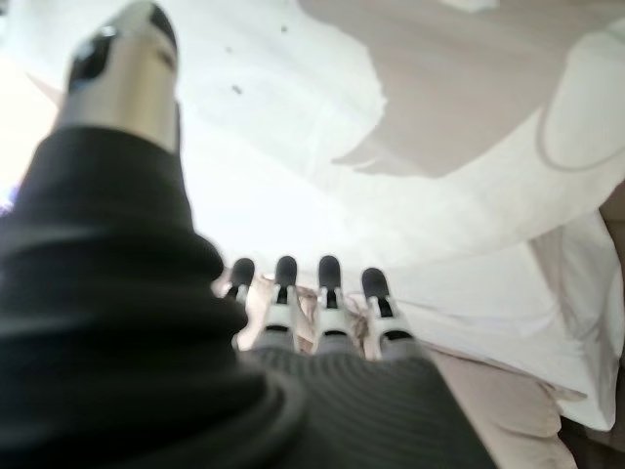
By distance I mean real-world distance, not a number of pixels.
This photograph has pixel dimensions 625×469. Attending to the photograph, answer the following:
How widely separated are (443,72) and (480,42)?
3.3 cm

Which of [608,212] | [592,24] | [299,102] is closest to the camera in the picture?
[592,24]

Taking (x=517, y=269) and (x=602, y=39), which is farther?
(x=517, y=269)

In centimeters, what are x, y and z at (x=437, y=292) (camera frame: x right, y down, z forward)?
(32.9, 17.1, 67.4)

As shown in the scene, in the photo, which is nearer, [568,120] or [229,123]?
[568,120]

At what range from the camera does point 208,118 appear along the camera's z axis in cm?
47.2

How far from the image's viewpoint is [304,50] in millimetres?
310

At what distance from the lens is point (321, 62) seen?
1.018ft

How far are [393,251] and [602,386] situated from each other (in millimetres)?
641

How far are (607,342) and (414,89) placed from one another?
2.493ft

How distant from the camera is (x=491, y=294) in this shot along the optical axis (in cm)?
57.4

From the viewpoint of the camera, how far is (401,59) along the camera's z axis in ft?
0.922

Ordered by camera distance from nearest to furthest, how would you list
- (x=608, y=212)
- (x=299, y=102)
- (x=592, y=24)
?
1. (x=592, y=24)
2. (x=299, y=102)
3. (x=608, y=212)

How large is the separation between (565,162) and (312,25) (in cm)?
28.1

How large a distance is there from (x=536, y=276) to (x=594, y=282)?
0.160 meters

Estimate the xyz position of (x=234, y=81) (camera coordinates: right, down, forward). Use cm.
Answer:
(-6.7, -16.9, 38.6)

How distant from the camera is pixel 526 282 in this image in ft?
1.658

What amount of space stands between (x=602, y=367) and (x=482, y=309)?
1.036ft

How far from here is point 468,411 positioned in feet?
2.798

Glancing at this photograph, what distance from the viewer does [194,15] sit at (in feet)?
1.104

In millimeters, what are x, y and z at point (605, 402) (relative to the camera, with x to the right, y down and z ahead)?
(733, 430, 691)

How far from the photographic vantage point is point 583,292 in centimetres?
54.2

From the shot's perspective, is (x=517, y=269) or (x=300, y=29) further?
(x=517, y=269)
